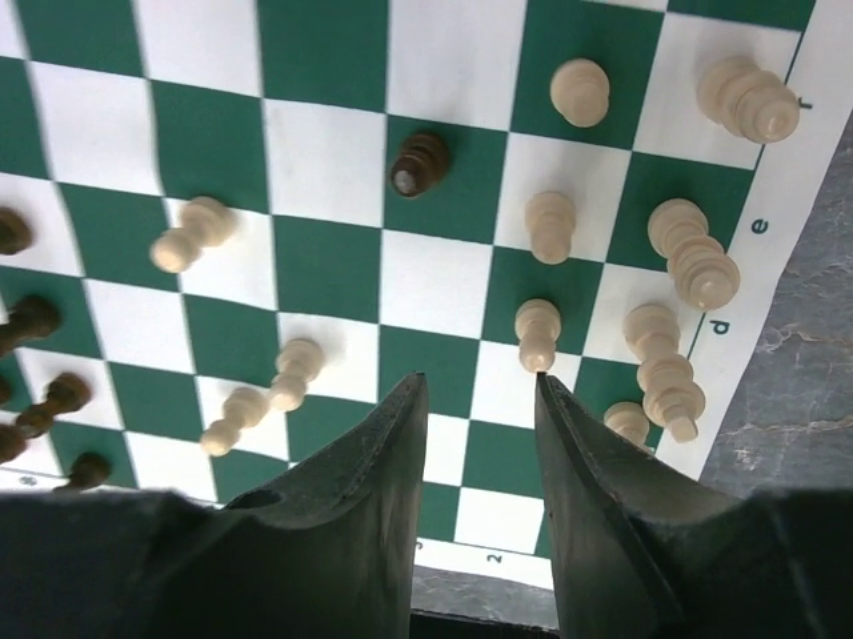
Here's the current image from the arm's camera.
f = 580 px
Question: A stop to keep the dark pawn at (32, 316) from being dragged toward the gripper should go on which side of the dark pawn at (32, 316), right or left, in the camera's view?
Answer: right

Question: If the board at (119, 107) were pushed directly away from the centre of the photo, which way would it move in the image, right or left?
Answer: left

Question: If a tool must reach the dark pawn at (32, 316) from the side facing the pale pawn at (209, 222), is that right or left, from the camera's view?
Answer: right

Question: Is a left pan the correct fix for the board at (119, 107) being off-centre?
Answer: yes

